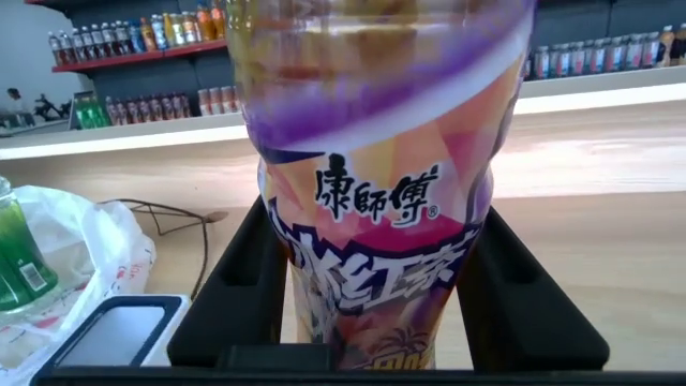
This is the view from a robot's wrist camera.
The z-distance from the camera to the spot at pixel (588,65) is 150.8 cm.
The spot at pixel (458,150) lies at roughly 6.7 cm from the camera.
The camera is separated from the spot at pixel (634,317) by 31.0 cm.
Measured from the camera, the closer of the spot at pixel (650,77) and the spot at pixel (390,337) is the spot at pixel (390,337).
